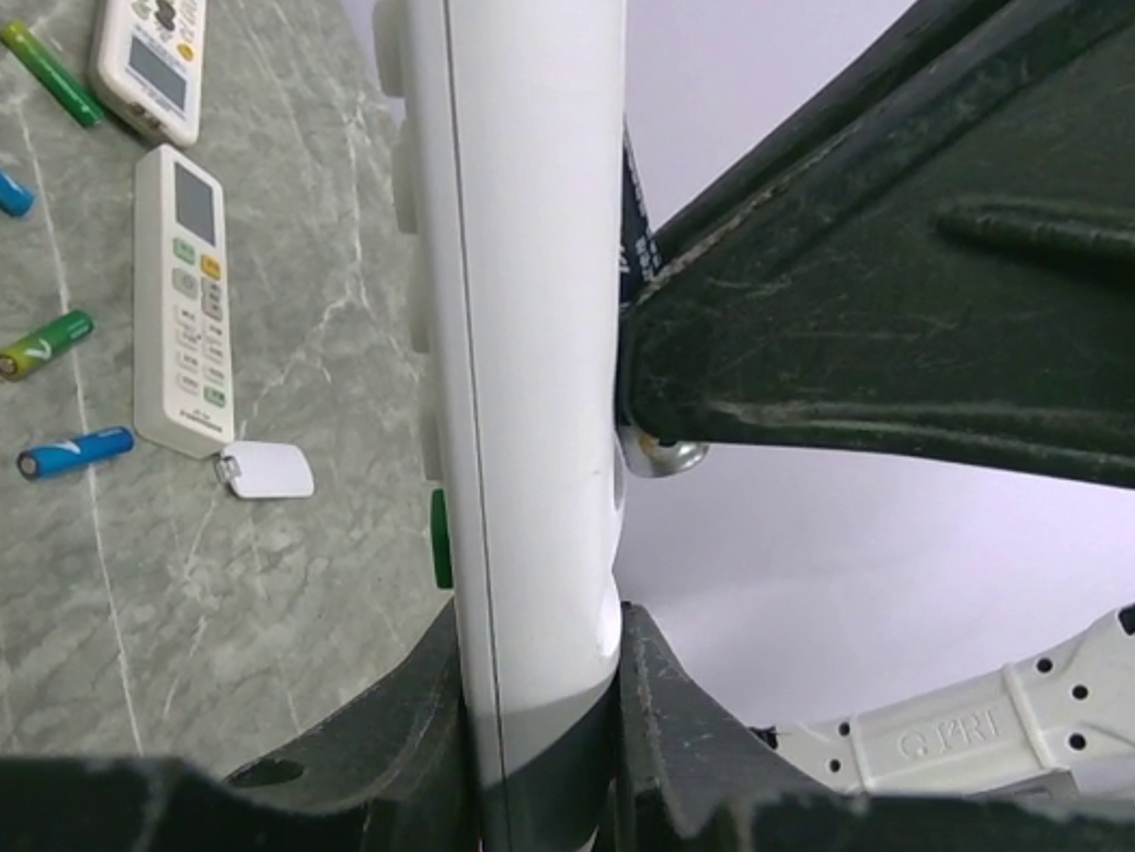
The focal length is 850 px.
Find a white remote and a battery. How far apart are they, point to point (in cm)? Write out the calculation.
White remote: pixel (182, 364), depth ≈ 34.6 cm
Battery: pixel (52, 459), depth ≈ 28.8 cm
Offset in the image plane ≈ 4.6 cm
Depth offset = 34.6 - 28.8 = 5.8 cm
Total distance = √(offset in the image plane² + depth offset²) = √(4.6² + 5.8²) = 7.4 cm
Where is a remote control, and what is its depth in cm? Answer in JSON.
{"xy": [509, 145], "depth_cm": 6.6}
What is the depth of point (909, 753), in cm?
41.6
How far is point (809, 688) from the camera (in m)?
0.780
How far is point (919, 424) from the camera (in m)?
0.086
